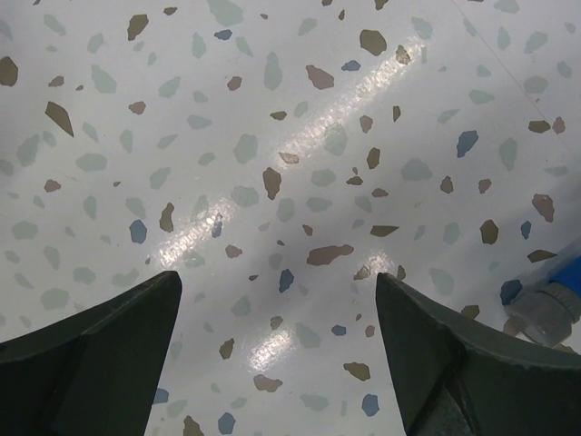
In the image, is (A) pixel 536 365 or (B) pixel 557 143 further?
(B) pixel 557 143

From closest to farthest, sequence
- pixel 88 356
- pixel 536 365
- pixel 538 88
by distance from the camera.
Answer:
1. pixel 536 365
2. pixel 88 356
3. pixel 538 88

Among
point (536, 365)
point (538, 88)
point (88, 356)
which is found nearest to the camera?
point (536, 365)

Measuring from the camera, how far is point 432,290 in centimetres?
23.5

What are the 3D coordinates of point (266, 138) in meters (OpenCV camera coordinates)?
(-0.019, -0.054, 0.231)

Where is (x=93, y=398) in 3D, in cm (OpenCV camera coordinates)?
(-4.8, 4.2, 8.4)

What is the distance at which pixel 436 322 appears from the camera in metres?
0.09

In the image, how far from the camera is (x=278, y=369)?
240mm

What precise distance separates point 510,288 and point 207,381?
215 mm

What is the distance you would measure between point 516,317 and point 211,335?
0.20 meters

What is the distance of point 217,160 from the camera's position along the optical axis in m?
0.23

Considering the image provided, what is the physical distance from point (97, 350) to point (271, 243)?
154 mm

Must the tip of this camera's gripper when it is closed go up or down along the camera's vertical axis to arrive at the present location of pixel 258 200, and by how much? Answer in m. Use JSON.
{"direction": "up", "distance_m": 0.038}

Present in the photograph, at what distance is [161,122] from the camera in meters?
0.23

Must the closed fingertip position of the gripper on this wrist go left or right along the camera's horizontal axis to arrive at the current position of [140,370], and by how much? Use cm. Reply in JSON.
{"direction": "left", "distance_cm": 4.0}

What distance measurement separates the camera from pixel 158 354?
12.4 cm

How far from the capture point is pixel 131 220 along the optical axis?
236 mm

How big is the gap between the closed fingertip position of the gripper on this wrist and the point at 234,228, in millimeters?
95

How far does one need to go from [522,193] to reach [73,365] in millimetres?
254

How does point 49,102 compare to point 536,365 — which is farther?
point 49,102

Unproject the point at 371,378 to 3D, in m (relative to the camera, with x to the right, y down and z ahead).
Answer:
(0.051, 0.107, 0.239)

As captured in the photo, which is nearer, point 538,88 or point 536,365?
point 536,365

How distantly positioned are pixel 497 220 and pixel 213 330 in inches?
7.97

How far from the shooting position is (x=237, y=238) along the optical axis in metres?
0.23

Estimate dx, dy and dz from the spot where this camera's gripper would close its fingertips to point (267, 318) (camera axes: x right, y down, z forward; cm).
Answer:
(-1.1, 4.1, 9.0)

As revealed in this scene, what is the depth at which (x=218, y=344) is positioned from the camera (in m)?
0.24

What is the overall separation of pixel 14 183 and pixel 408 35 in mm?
278
